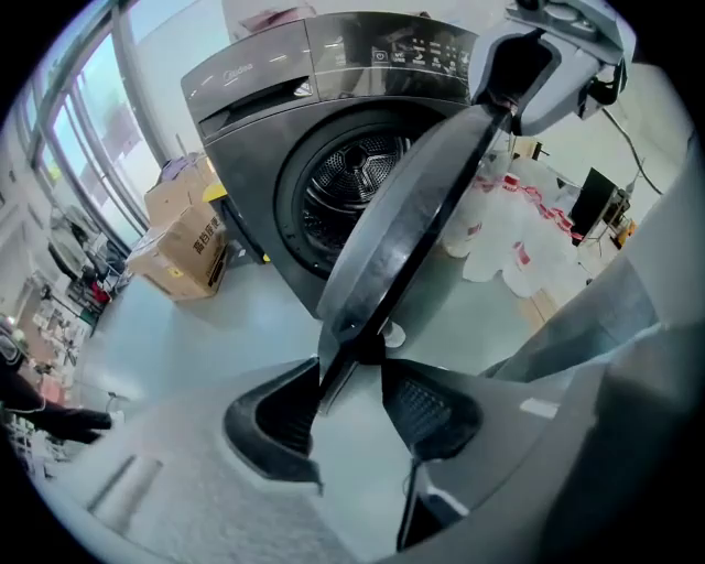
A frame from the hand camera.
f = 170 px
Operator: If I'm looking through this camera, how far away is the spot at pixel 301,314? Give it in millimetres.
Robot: 764 millimetres.
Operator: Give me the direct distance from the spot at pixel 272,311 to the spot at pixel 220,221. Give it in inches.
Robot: 31.4 inches.
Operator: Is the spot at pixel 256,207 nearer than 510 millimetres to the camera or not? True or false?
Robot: True.
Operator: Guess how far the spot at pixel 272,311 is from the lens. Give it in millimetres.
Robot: 787 millimetres.
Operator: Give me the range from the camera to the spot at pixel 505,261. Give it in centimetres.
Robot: 66.8 centimetres.
